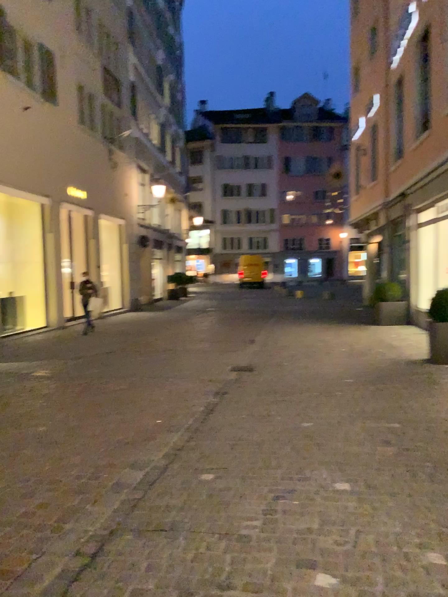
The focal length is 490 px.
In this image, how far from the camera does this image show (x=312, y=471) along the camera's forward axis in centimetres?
331

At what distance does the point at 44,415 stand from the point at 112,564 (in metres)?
2.69

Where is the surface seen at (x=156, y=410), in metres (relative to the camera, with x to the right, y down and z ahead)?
(-0.67, 1.18, 4.94)

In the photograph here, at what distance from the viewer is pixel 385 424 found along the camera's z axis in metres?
4.14

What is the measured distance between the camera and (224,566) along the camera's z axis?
226cm

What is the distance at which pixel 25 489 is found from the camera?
3.16 metres

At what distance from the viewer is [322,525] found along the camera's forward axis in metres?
2.60

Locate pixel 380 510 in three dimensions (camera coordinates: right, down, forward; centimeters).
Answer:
(86, 120, 271)

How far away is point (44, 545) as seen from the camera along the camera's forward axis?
2.52m

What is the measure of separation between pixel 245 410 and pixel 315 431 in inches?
36.7

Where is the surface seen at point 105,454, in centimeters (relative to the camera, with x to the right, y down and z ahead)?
(-90, 124, 376)

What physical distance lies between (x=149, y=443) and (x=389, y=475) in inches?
73.7

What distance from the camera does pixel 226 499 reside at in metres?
2.97

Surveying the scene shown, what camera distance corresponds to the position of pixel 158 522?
8.93 feet

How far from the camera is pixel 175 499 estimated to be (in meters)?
3.01
